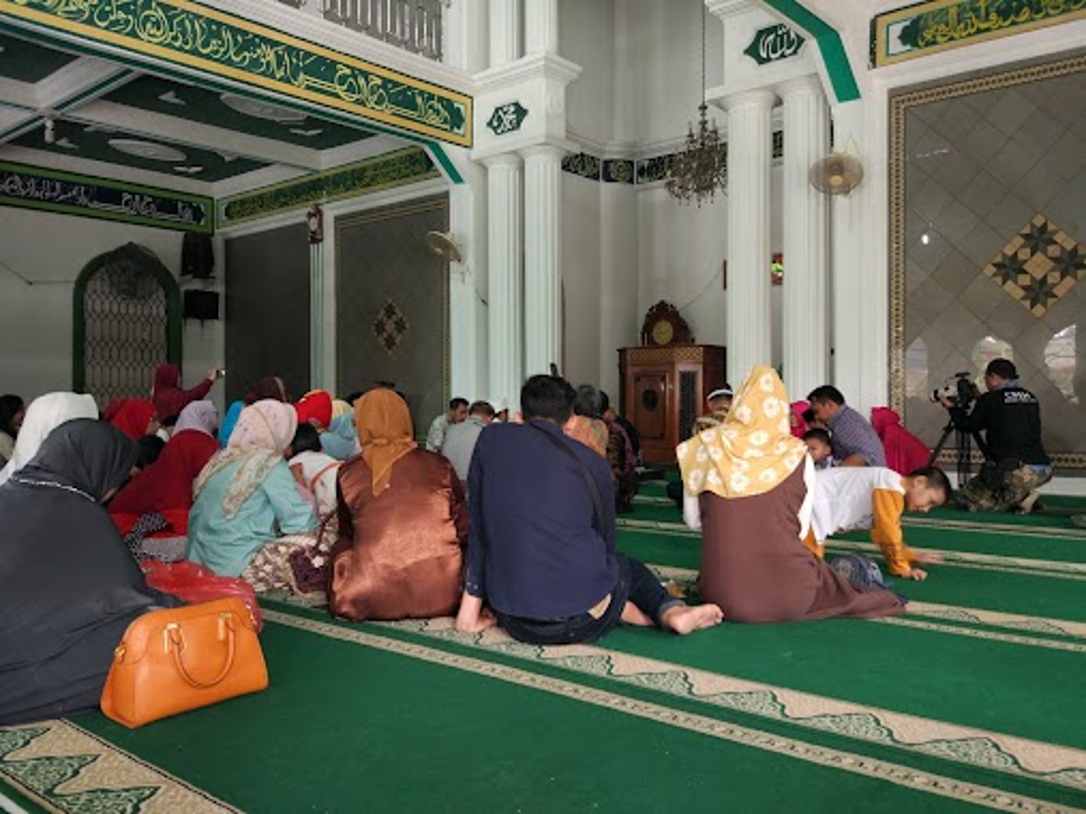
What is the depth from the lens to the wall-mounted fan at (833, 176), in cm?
524.2
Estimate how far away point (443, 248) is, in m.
7.137
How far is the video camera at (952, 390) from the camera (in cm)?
487.5
